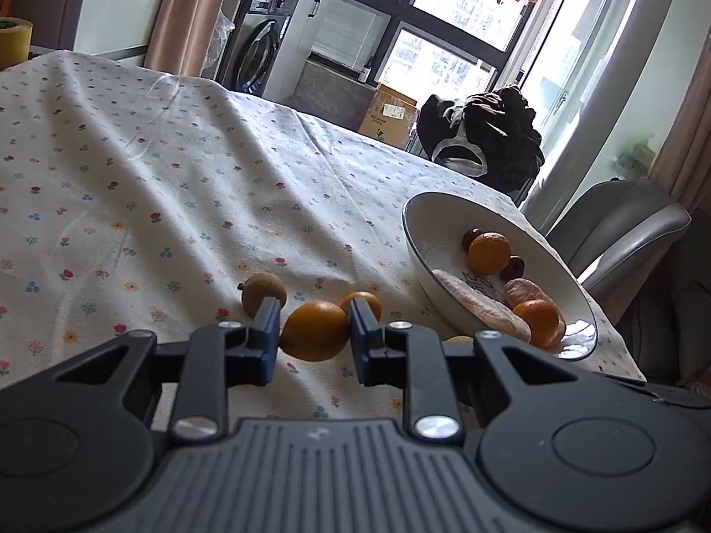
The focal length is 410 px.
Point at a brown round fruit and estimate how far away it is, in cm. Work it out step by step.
Position in the image: (261, 285)
Edge pixels: (241, 300), (284, 285)
Span in pixels = √((284 - 241)² + (300 - 285)²) = 46 px
True span ≈ 2.4 cm
Distance from the camera = focal length · true span / span in pixels = 410 · 2.4 / 46 = 21.4 cm
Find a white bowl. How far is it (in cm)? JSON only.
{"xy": [436, 218], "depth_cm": 36.8}
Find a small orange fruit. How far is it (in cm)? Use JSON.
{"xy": [316, 328], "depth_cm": 13.4}
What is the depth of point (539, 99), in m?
1.72
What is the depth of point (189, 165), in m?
0.33
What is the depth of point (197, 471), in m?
0.05
